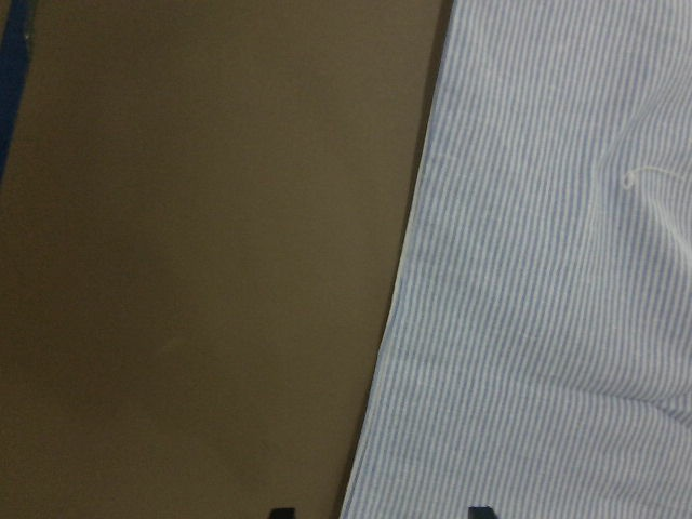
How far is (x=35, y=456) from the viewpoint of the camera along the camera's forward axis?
6.16 inches

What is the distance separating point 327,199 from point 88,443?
10.9cm

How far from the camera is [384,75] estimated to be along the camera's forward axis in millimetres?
172

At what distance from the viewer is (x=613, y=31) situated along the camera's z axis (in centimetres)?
18.1

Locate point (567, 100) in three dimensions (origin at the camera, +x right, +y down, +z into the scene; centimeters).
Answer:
(7.8, -5.8, 17.8)

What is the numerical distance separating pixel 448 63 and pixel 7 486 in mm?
198

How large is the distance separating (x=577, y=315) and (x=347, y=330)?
81 mm

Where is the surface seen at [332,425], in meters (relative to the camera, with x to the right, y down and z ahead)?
(-0.005, 0.054, 0.168)

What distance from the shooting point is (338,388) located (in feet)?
0.55

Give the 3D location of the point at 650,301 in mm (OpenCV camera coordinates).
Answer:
(109, 14, 180)

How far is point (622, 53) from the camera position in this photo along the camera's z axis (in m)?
0.18

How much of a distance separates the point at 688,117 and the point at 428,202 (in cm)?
10.3

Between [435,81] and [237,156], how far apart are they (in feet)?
0.24

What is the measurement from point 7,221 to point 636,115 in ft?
0.71

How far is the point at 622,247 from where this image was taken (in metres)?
0.18

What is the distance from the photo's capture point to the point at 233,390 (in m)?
0.16

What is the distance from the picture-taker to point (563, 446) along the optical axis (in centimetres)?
17.6

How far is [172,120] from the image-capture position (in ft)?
0.54
